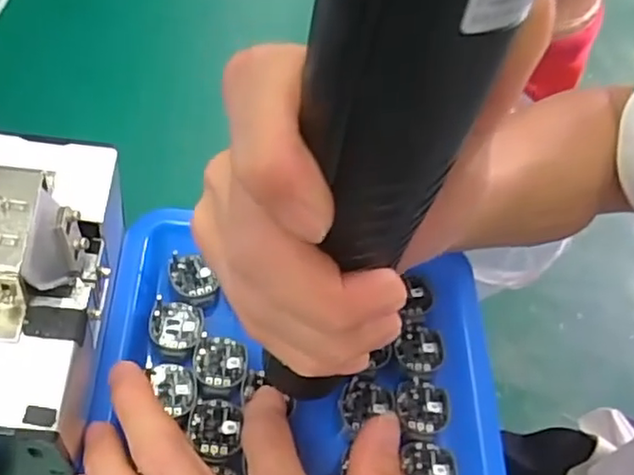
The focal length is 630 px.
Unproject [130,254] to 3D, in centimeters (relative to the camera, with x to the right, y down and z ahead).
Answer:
(-8.9, 0.8, 29.6)

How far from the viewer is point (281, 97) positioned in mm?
137

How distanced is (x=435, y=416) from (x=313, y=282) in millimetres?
159

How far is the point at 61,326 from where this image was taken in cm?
21.1

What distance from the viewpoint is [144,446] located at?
21.1cm

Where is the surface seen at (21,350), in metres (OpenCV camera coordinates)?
(-0.100, 0.038, 0.204)

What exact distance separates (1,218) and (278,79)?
0.12 m

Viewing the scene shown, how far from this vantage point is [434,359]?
0.31 metres

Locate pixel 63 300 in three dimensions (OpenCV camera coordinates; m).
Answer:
(-0.090, 0.022, 0.216)

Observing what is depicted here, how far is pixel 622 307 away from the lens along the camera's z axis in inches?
53.70

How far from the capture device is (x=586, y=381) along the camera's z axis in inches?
53.08

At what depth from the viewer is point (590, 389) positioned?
1343 mm

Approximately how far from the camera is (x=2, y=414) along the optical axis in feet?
0.63

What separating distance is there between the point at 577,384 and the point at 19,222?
1338 millimetres

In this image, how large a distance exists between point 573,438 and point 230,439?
30.9 cm

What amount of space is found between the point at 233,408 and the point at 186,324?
4.6 centimetres

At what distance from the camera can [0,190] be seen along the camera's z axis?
0.21m
